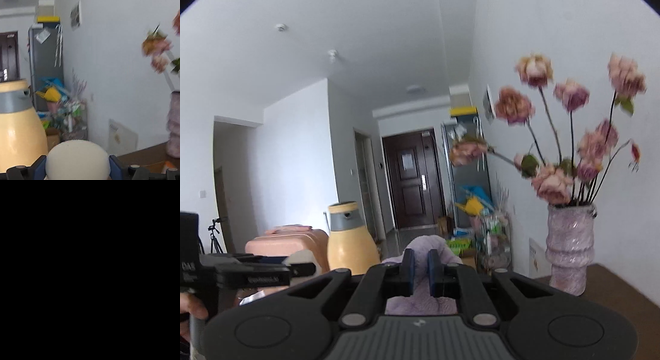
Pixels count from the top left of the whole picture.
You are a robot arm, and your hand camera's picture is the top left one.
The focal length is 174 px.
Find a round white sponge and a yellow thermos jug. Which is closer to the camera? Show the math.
Round white sponge: at (77, 170), depth ≈ 12.2 cm
Yellow thermos jug: at (16, 144), depth ≈ 34.8 cm
Depths: 12.2 < 34.8
Closer: round white sponge
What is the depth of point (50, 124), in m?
2.729
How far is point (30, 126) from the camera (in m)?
0.365
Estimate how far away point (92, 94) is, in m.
1.939
